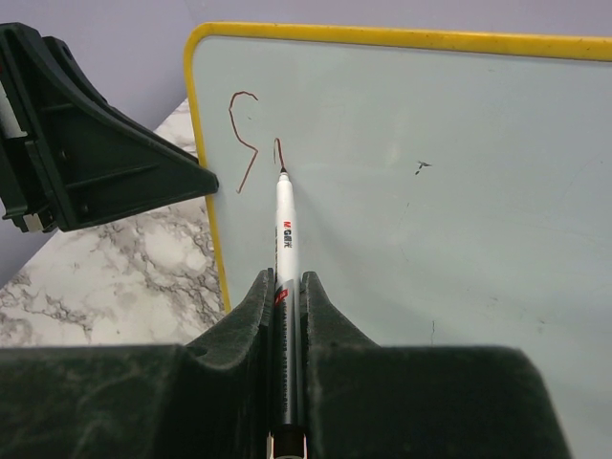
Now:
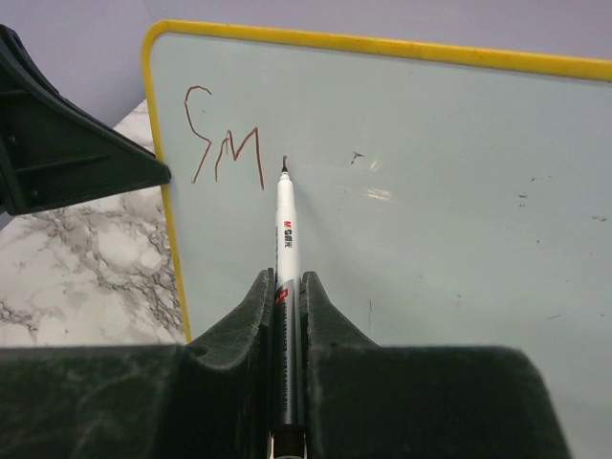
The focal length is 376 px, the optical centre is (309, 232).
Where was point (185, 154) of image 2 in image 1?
[231, 163]
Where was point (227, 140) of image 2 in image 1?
[274, 148]
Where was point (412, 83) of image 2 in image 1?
[493, 83]
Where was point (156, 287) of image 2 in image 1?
[201, 289]
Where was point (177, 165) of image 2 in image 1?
[222, 174]
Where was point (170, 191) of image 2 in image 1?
[216, 201]
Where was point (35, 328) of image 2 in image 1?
[90, 328]
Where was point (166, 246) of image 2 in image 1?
[211, 247]
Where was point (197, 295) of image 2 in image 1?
hidden
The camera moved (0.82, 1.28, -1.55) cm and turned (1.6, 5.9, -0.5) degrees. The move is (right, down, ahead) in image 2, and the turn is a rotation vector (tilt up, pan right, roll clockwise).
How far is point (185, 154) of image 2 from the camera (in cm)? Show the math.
In image 1: (231, 163)
Lens distortion: small
With the camera's turn undone = (231, 163) rotated by (-1.6, -5.9, 0.5) degrees = (191, 171)
Parallax in y = 171 − 154 = 17 px
Pixels from centre = 171 − 232 = -61 px
Depth = (focal length × move down − pixels from centre × move ahead) / parallax = (376 × 1.28 − (-61) × (-1.55)) / 17 = (481.28 − 94.55) / 17 = 386.73 / 17 = 22.7 cm
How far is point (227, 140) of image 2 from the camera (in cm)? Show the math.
In image 1: (274, 148)
Lens distortion: small
With the camera's turn undone = (274, 148) rotated by (-1.6, -5.9, 0.5) degrees = (235, 157)
Parallax in y = 157 − 140 = 17 px
Pixels from centre = 157 − 232 = -75 px
Depth = (focal length × move down − pixels from centre × move ahead) / parallax = (376 × 1.28 − (-75) × (-1.55)) / 17 = (481.28 − 116.25) / 17 = 365.03 / 17 = 21.5 cm
